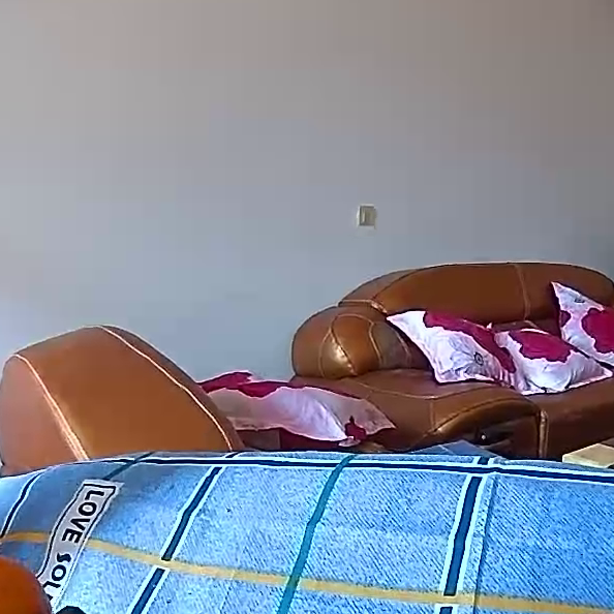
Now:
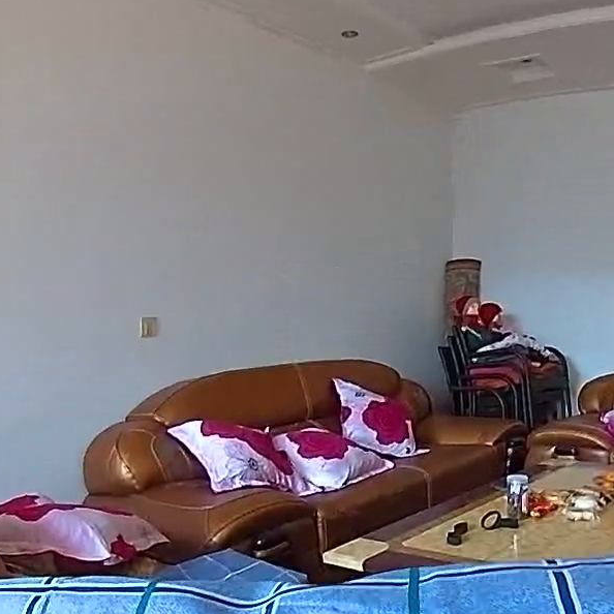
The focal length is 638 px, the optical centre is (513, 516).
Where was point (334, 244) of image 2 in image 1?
[554, 149]
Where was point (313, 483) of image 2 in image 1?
[535, 383]
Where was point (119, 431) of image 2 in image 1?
[334, 315]
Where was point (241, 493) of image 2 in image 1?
[465, 386]
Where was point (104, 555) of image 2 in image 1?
[340, 436]
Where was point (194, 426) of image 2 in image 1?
[416, 316]
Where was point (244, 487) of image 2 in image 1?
[469, 380]
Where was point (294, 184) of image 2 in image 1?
[514, 87]
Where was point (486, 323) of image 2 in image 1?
out of view
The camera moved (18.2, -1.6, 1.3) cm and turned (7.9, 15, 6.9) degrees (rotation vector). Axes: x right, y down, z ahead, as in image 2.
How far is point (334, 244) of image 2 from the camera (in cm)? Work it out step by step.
In image 1: (554, 149)
Lens distortion: too large to triangulate
Depth ~ 332.6 cm
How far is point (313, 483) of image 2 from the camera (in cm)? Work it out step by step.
In image 1: (535, 383)
Lens distortion: too large to triangulate
Depth ~ 234.9 cm
